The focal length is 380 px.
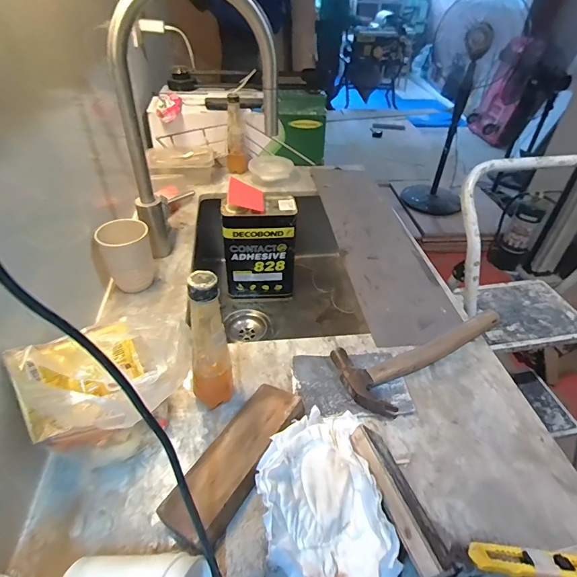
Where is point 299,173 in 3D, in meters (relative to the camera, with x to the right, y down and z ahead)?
(0.030, -0.315, 1.049)

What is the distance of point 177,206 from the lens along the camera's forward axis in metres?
0.846

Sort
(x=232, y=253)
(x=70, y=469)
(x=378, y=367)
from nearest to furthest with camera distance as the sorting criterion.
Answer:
(x=70, y=469)
(x=378, y=367)
(x=232, y=253)

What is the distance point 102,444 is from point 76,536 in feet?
0.262

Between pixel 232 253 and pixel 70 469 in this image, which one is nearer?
pixel 70 469

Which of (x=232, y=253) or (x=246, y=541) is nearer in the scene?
(x=246, y=541)

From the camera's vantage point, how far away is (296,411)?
440 mm

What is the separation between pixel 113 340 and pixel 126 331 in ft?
0.076

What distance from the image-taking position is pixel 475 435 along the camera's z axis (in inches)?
18.23

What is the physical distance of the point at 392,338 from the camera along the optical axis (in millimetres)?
590

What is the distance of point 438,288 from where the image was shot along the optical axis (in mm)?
679

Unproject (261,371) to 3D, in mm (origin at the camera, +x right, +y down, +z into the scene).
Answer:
(-37, 114, 525)

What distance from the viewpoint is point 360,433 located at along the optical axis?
39.7 cm

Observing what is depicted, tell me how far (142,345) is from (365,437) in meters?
0.266

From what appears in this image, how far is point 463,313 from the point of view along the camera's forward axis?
634 millimetres

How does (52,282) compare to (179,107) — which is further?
(179,107)

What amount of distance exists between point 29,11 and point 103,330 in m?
0.525

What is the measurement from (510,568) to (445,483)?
9.4 centimetres

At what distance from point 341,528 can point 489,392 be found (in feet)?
0.921

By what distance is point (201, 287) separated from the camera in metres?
0.367

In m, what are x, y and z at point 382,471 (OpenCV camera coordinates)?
(0.091, 0.177, 0.369)

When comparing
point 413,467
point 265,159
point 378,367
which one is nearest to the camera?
point 413,467

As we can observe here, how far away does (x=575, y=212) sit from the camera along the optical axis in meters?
2.028
